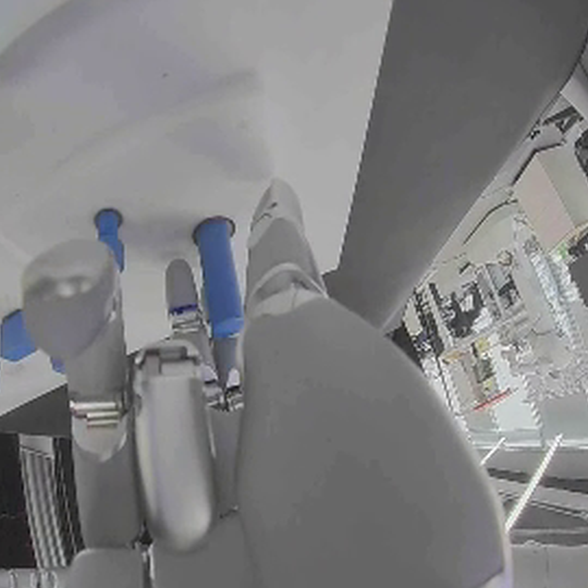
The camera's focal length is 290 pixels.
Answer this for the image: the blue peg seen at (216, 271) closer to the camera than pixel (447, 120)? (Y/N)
Y.
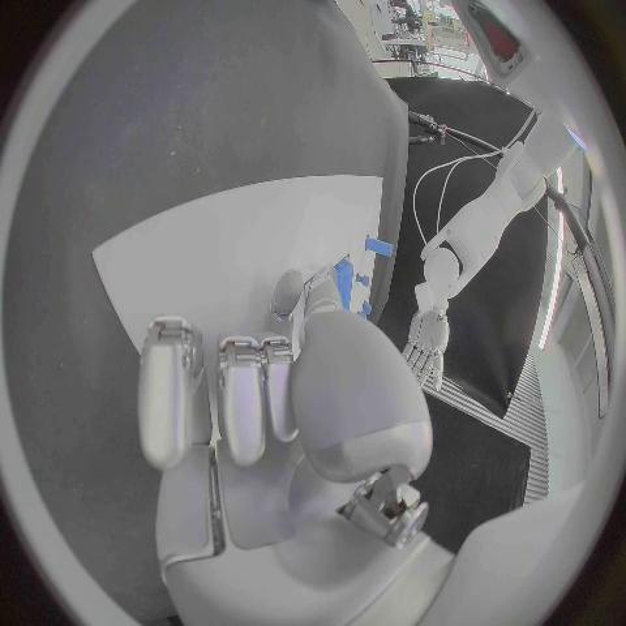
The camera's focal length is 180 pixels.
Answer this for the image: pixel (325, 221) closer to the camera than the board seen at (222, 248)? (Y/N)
N.
